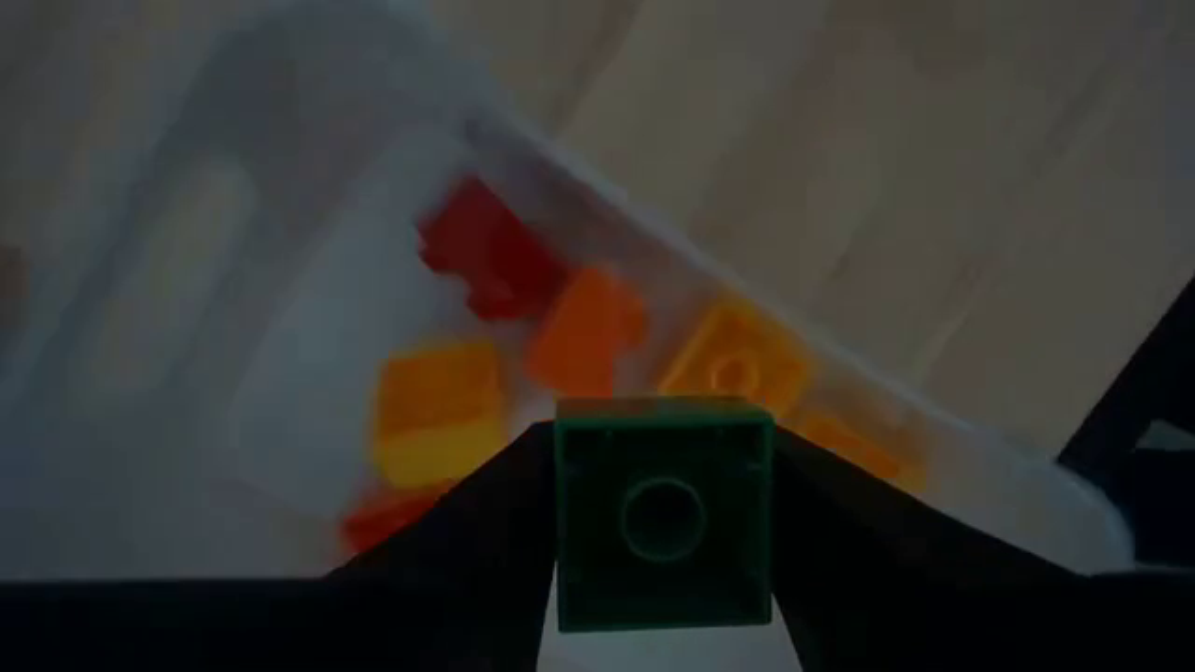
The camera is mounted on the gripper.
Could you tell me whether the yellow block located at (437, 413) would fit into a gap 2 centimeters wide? No
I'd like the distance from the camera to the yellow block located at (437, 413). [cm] It's 15.4 centimeters away.
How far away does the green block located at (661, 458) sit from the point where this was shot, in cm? It's 8.5 centimeters away.
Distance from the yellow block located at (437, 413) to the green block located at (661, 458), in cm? Approximately 8.5 centimeters.
